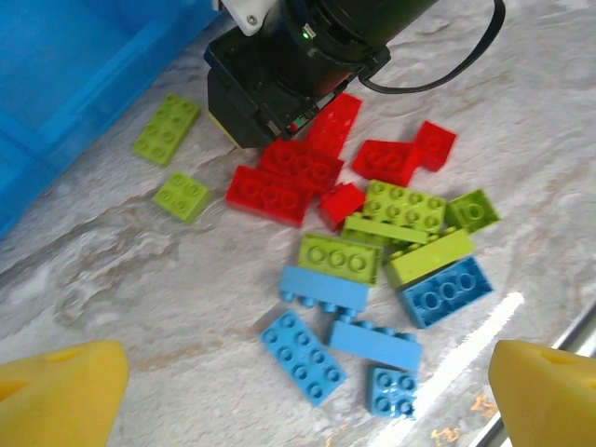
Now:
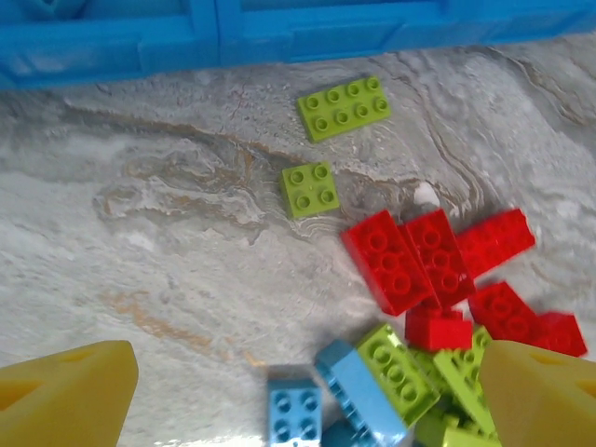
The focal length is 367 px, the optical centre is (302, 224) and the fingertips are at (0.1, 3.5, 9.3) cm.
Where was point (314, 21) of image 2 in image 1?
[85, 98]
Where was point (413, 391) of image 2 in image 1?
[362, 260]
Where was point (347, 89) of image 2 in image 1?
[158, 116]
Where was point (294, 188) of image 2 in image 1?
[169, 202]
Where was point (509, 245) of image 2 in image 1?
[345, 115]
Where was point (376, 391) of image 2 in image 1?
[336, 281]
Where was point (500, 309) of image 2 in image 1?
[376, 159]
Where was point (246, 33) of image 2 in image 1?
[49, 140]
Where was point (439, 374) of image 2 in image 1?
[366, 234]
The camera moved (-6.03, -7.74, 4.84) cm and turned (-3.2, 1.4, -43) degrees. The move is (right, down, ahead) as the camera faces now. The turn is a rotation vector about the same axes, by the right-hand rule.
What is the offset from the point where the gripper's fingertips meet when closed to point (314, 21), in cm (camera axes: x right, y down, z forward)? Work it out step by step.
Same point in image 1: (85, 98)
Lens distortion: small
With the camera's turn undone = (85, 98) rotated by (3.2, -1.4, 43) degrees = (225, -49)
Parallax in x = 225 - 314 = -89 px
Pixels from centre = 225 - 302 = -77 px
Depth = (focal length * move right - pixels from centre * move ahead) / parallax = (367 * (-6.03) - (-77) * 4.84) / (-89) = (-2213.01 - (-372.68)) / (-89) = -1840.33 / (-89) = 20.7 cm
Right of the camera = (x - centre x) * depth / focal length = (314 - 302) * 20.7 / 367 = 0.7 cm
Down from the camera = (y - centre y) * depth / focal length = (21 - 224) * 20.7 / 367 = -11.4 cm
Offset = (right, down, depth) - fingertips = (0.7, -11.4, 20.7) - (0.1, 3.5, 9.3) = (0.6, -14.9, 11.4) cm
Between the fingers? no
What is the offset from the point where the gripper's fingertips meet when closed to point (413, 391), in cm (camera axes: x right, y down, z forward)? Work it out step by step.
Same point in image 1: (362, 260)
Lens distortion: small
With the camera's turn undone = (362, 260) rotated by (3.2, -1.4, 43) degrees = (320, 269)
Parallax in y = 269 - 391 = -122 px
Pixels from centre = 269 - 224 = 45 px
Depth = (focal length * move down - pixels from centre * move ahead) / parallax = (367 * (-7.74) - 45 * 4.84) / (-122) = (-2840.58 - 217.8) / (-122) = -3058.38 / (-122) = 25.1 cm
Right of the camera: about 7.6 cm
Down from the camera: about 11.6 cm
Offset = (right, down, depth) - fingertips = (7.6, 11.6, 25.1) - (0.1, 3.5, 9.3) = (7.5, 8.1, 15.8) cm
Between the fingers? no
